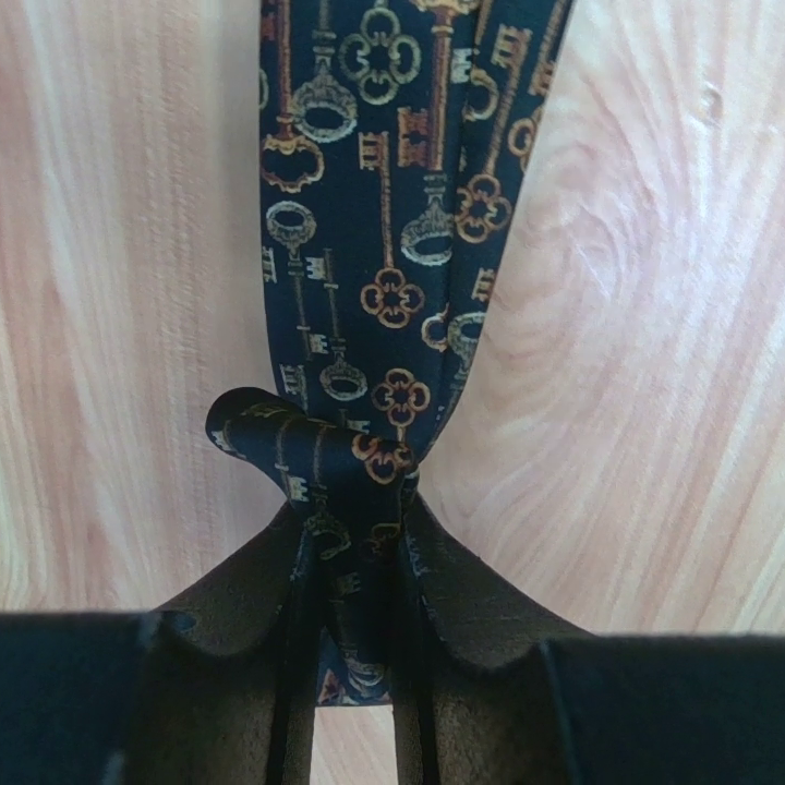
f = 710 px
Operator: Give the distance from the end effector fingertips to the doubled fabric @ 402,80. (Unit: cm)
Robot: 8 centimetres
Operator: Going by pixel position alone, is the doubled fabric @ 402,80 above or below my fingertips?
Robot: above
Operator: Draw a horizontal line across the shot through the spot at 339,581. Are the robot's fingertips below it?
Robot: no
